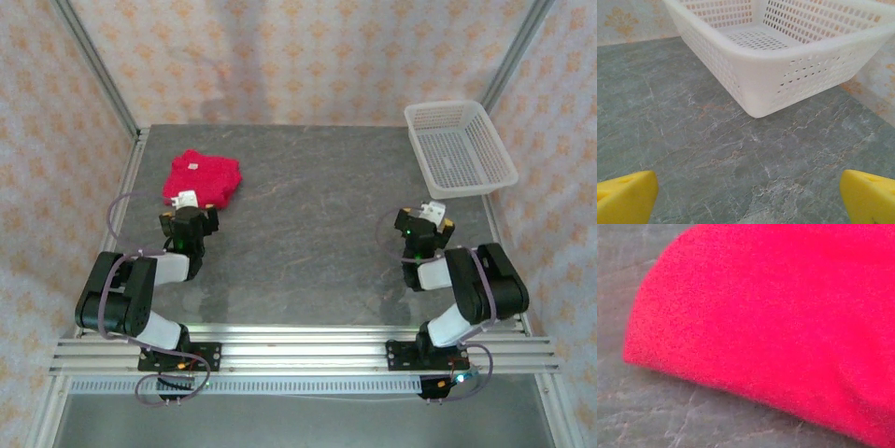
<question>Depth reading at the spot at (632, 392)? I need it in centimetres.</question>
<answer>21.0 cm.</answer>
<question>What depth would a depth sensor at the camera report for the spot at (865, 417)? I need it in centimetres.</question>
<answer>14.9 cm.</answer>
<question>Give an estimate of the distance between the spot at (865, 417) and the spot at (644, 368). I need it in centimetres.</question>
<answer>12.1 cm.</answer>
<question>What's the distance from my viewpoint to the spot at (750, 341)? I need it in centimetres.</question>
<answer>17.4 cm.</answer>
